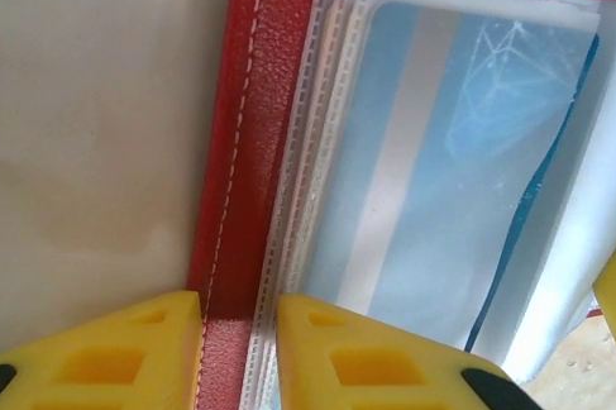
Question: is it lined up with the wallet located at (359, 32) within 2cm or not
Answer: no

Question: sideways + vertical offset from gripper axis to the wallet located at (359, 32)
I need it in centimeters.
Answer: right 1.8cm, up 5.3cm

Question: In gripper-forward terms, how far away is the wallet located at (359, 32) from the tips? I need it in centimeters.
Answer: 0.6cm

